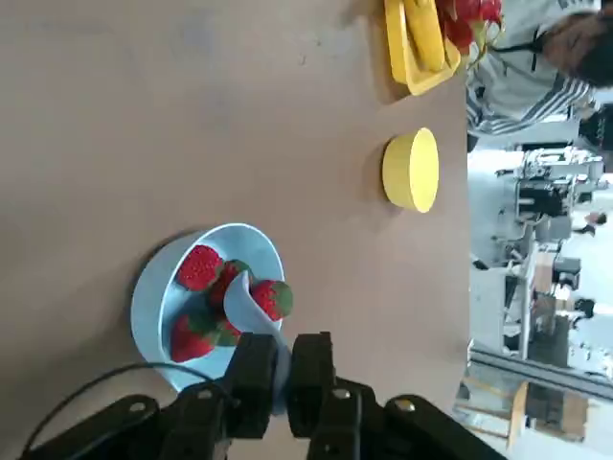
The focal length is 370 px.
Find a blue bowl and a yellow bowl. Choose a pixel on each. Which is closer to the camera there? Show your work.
Blue bowl: at (158, 297), depth ≈ 21.2 cm
Yellow bowl: at (403, 181), depth ≈ 48.9 cm
Comparison: 21.2 < 48.9
Closer to the camera: blue bowl
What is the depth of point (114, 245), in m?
0.23
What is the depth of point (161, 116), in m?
0.25
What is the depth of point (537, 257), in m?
2.59
